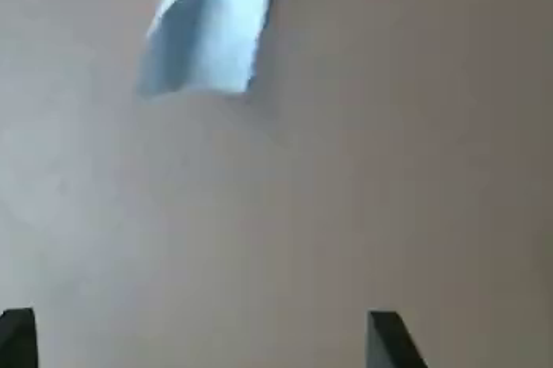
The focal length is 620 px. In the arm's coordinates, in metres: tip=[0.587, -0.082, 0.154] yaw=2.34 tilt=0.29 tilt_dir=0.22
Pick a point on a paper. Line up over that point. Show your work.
Paper: pixel (203, 34)
Spot straight below the gripper: (272, 109)
Error right in the picture ≈ -0.032 m
Error up in the picture ≈ 0.038 m
Picture right, in the arm's axes = (cos(yaw), sin(yaw)) = (cos(2.34), sin(2.34)) = (-0.696, 0.718)
Picture up, in the arm's axes = (-sin(yaw), cos(yaw)) = (-0.718, -0.696)
Move = error right × picture right + error up × picture up = -0.032 × (-0.696, 0.718) + 0.038 × (-0.718, -0.696) = (-0.005, -0.049) m
Target = tip + move = (0.587, -0.082) + (-0.005, -0.049) = (0.582, -0.131) m
Length of the move = √((-0.005)² + (-0.049)²) = 0.049 m
Lined up before the move (within 0.02 m)? 0.049 ≥ 0.02, so no
